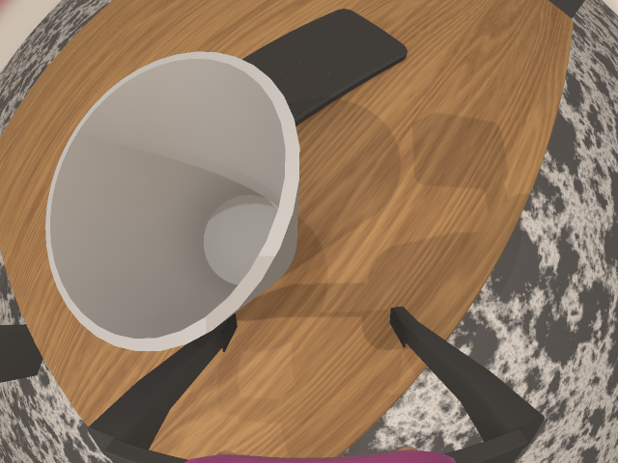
Operator: If you stretched a string from the cup seen at [175, 201] straight to the surface at [417, 270], how long would it be?
Robot: about 133 mm
Operator: If you stretched a string from the phone seen at [326, 60] straight to the surface at [547, 81], how long would it be?
Robot: about 214 mm
Operator: If you stretched a string from the surface at [112, 42] straight to the surface at [575, 381], how long would it be?
Robot: about 1560 mm
Operator: If you stretched a string from the surface at [87, 255] straight to the surface at [520, 287], how long would it be?
Robot: about 1012 mm
Operator: How far into the scene is the surface at [547, 81], counting from the camera?
Robot: about 164 mm
Operator: Depth order question: does the phone seen at [326, 60] come after the cup seen at [175, 201] going away from the camera? Reply YES or NO.
Robot: YES
Operator: Could you check if the surface at [112, 42] is closer to the camera than 90 mm? Reply YES or NO.
Robot: NO
